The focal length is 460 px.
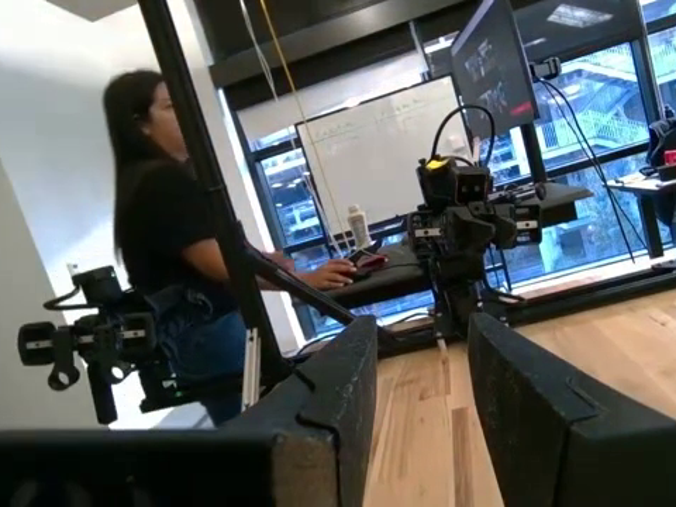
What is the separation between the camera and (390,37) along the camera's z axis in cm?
319.4

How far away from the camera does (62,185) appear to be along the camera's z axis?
8.647 ft

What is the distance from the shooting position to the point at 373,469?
483 millimetres

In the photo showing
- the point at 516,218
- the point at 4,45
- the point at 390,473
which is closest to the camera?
the point at 390,473

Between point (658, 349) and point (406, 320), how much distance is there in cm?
44.2

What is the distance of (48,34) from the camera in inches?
106.21

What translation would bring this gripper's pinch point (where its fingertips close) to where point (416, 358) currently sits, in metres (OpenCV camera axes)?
(0.109, 0.154, 0.636)

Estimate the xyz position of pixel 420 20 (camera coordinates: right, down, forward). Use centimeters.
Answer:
(57.9, -162.5, 313.8)

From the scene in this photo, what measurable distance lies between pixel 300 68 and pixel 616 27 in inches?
84.53

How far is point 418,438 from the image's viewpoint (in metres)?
0.510

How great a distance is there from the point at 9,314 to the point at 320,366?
293.5 cm

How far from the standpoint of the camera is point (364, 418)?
0.255 ft

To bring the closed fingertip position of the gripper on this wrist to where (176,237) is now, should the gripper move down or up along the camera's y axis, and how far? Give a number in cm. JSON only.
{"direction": "up", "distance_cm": 5.3}

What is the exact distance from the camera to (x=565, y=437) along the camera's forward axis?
2.33 inches

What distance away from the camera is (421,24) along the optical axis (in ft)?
10.300

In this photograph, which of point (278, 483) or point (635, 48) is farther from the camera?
point (635, 48)

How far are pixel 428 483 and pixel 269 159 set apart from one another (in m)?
3.398

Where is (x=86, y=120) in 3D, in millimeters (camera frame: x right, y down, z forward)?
(-1475, -786, 2838)

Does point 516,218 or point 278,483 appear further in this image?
point 516,218

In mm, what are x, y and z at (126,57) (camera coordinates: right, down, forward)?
(-1397, -1305, 3165)

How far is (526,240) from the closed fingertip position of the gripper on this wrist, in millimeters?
552

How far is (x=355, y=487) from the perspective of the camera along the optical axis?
7.3cm

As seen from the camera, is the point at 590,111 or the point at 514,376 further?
the point at 590,111

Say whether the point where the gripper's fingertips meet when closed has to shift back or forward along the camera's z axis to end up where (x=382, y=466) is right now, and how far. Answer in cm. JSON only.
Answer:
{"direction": "forward", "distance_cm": 37.6}

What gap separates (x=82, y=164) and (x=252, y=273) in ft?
7.914

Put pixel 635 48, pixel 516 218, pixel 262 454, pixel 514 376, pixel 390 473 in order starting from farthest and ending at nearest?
pixel 635 48, pixel 516 218, pixel 390 473, pixel 514 376, pixel 262 454

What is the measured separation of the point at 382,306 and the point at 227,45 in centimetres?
296.4
